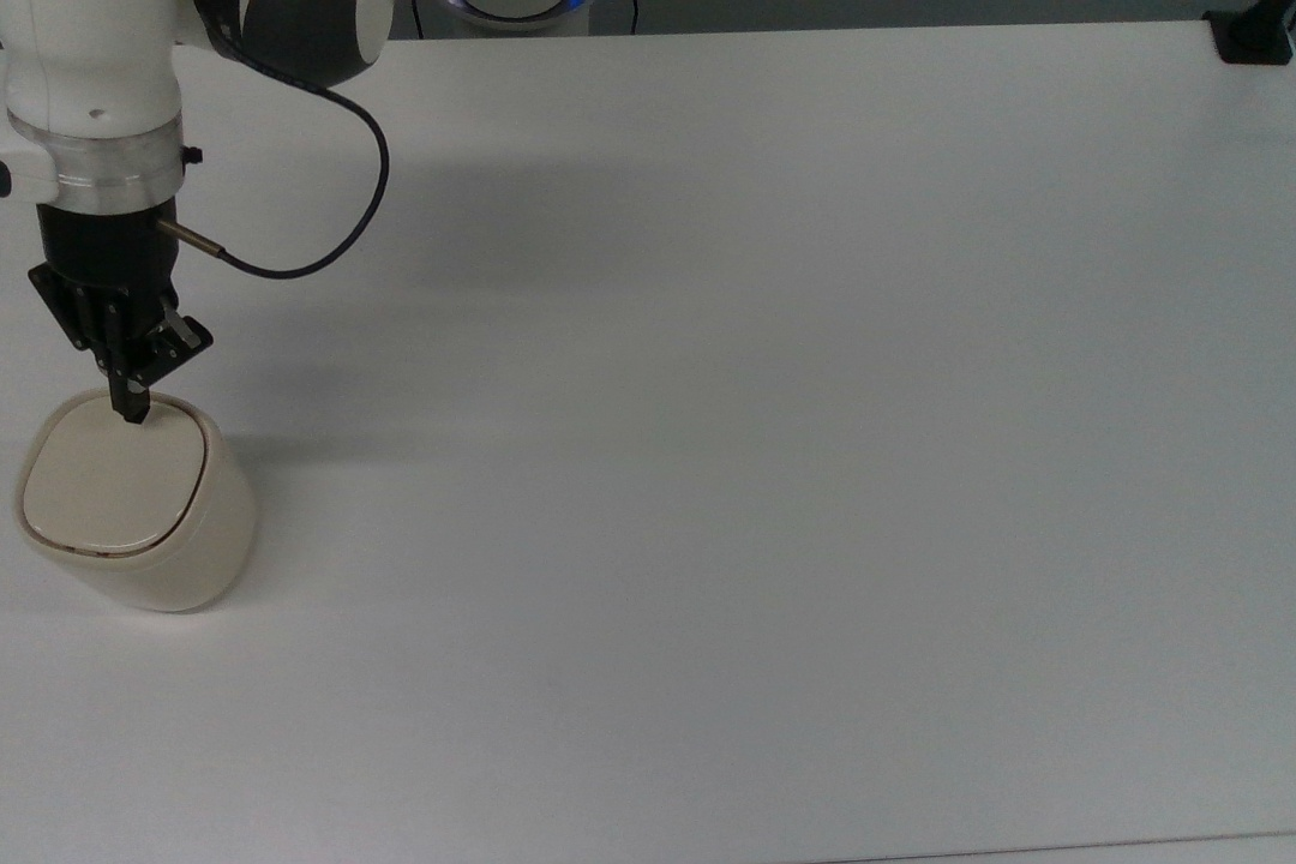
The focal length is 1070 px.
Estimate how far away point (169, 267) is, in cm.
63.8
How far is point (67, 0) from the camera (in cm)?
49.7
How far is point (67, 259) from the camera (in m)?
0.60
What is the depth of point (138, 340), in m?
0.67
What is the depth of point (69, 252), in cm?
60.2
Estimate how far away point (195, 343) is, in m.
0.66
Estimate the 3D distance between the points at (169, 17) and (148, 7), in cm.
1.9
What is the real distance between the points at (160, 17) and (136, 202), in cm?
10.1
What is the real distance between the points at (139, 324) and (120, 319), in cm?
1.1
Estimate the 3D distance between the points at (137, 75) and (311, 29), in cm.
9.1
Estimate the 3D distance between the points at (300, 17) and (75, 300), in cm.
23.4
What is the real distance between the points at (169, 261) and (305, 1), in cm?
17.8
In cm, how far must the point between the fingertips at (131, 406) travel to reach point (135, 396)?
2.5
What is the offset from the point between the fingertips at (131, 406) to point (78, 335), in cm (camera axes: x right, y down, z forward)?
-1.6, -4.5, -4.1
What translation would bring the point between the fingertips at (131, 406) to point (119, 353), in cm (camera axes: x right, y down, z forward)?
1.9, -3.2, -6.0
